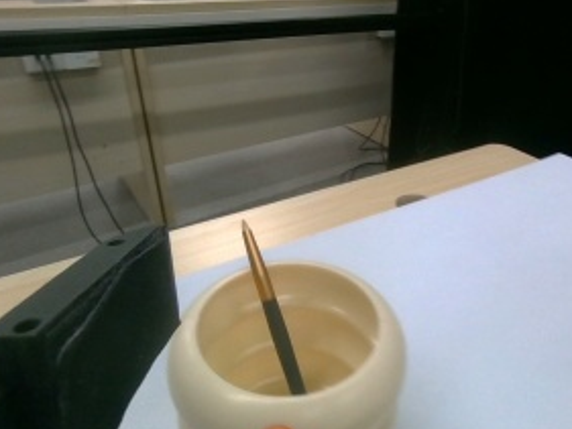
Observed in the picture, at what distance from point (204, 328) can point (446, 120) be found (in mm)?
1468

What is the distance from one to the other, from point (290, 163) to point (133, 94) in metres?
0.755

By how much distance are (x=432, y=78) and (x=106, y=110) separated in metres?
0.991

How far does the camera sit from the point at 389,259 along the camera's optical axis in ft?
1.258

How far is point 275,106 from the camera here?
1625mm

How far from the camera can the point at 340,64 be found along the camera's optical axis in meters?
1.693

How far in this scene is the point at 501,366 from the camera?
0.281 meters

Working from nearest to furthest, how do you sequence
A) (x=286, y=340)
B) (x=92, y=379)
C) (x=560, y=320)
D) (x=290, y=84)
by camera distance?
(x=92, y=379)
(x=286, y=340)
(x=560, y=320)
(x=290, y=84)

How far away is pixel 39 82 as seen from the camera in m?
1.200

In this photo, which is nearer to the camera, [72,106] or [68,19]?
[68,19]

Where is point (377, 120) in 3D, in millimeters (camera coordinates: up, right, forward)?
(430, 424, 1992)

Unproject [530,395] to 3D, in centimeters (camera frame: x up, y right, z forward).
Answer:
(-11.5, 15.4, 26.2)

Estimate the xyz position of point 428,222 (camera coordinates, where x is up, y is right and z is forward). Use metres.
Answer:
(-0.008, 0.145, 0.433)

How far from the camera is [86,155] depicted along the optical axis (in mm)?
1345

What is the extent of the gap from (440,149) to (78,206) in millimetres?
1235

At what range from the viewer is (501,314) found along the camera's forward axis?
1.055 feet

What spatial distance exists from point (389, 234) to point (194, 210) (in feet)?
4.424

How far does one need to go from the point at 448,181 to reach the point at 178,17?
1.031 metres

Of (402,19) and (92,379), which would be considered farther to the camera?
(402,19)

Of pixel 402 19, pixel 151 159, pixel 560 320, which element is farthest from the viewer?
pixel 151 159

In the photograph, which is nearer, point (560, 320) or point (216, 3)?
point (560, 320)

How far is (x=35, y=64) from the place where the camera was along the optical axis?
1.174 m

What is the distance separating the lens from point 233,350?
0.726 ft
